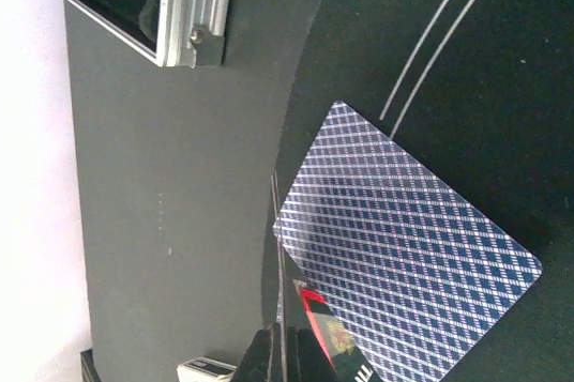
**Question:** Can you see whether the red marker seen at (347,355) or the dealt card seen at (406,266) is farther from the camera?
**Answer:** red marker

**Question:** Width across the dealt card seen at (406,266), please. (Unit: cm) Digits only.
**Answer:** 8.4

